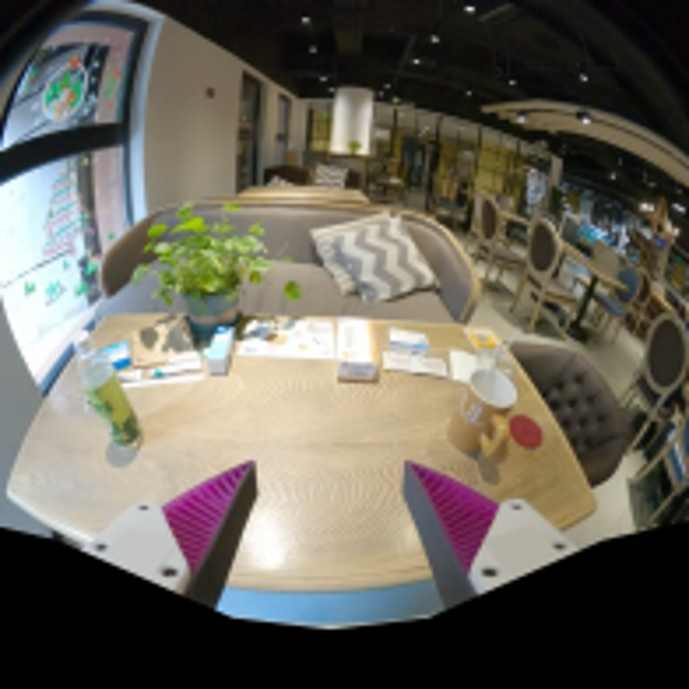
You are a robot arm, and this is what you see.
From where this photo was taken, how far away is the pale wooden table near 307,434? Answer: 49.6 cm
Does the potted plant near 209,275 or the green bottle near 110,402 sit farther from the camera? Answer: the potted plant
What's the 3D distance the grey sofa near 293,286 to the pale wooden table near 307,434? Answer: 37.0 cm
